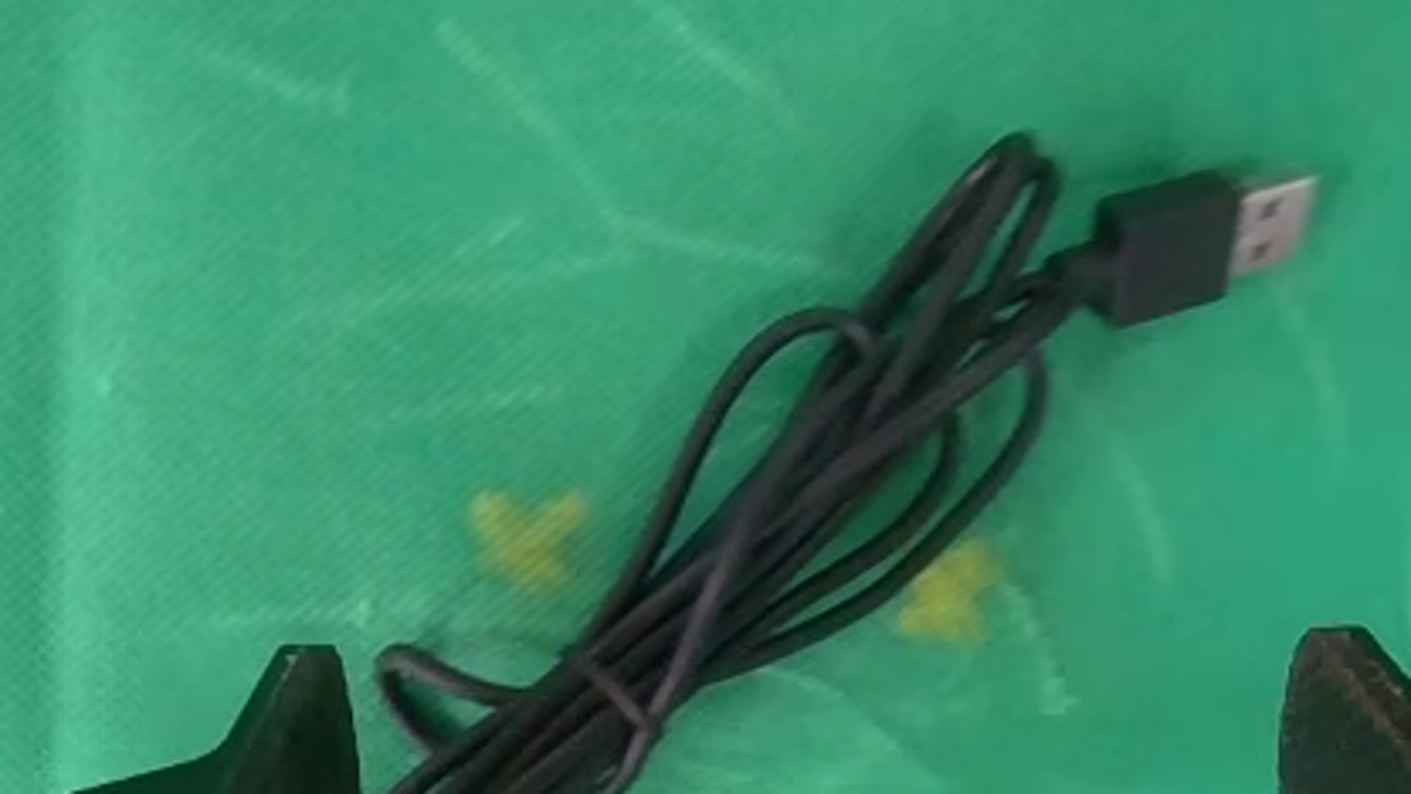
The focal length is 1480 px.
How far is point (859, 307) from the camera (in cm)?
18.2
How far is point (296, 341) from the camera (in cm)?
17.6
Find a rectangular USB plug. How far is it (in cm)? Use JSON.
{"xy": [1205, 232], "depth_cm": 18.3}
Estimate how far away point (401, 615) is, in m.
0.184
